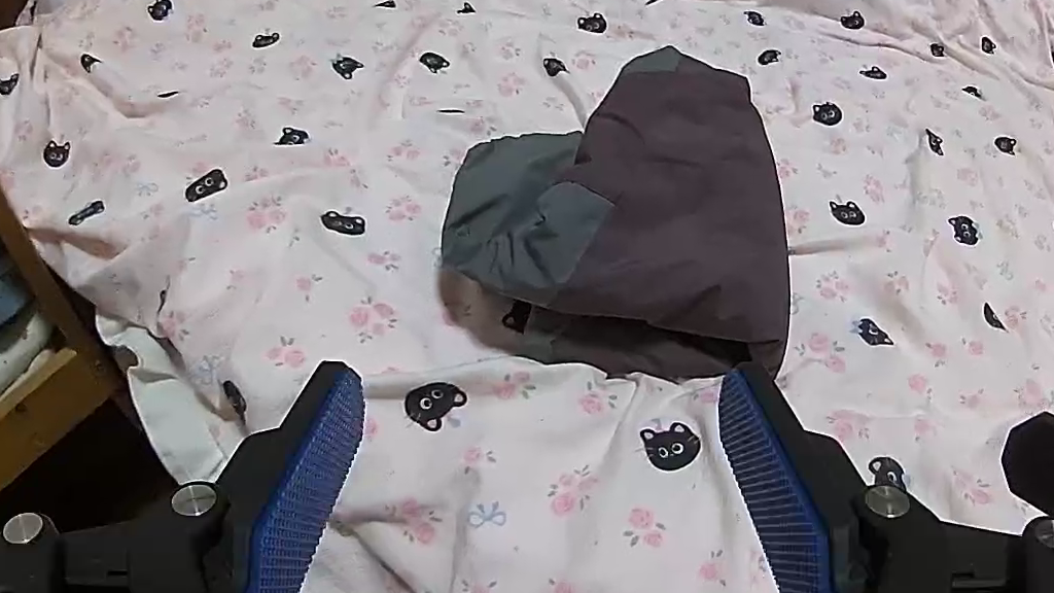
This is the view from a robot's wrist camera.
Grasp planning: width of the garment near (637, 242)? Tell me briefly.
=> 20.7 cm, roughly.
